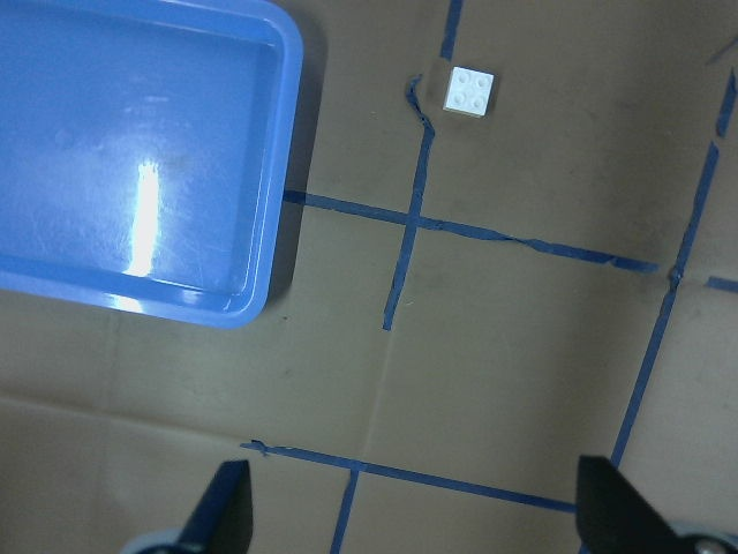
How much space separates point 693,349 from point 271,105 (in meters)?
0.43

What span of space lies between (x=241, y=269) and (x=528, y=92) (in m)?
0.29

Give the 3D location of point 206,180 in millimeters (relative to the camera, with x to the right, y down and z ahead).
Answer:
(-141, -83, 462)

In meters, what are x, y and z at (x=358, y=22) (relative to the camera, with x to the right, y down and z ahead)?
(-0.011, -0.206, 0.435)

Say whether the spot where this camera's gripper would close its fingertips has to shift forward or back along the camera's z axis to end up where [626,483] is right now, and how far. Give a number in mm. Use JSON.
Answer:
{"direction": "back", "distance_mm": 32}

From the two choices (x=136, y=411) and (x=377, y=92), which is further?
(x=136, y=411)

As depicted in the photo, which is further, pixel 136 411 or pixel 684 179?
pixel 136 411

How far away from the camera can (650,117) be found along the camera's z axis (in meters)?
0.44

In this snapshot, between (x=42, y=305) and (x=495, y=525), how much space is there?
0.47m

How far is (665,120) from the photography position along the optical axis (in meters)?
0.44

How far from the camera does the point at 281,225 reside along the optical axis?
0.47 meters

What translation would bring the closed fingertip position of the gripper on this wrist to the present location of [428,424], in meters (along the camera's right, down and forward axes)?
(0.042, 0.080, 0.343)

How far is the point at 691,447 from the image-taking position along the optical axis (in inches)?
19.71

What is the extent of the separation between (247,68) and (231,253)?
0.16m

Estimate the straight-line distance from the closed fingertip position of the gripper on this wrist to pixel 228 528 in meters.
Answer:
0.06

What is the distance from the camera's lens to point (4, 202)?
1.544 ft

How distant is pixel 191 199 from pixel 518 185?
0.922 ft

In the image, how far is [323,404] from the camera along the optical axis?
502mm

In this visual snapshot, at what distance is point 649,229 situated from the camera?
0.46 m

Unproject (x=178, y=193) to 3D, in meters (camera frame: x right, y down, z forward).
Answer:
(-0.167, -0.073, 0.465)

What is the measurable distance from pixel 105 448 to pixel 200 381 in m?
0.12

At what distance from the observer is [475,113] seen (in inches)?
16.94

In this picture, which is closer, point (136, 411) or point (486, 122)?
point (486, 122)

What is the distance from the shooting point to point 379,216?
465 mm

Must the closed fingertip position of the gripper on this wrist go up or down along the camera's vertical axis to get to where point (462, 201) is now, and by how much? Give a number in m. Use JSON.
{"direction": "up", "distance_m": 0.123}
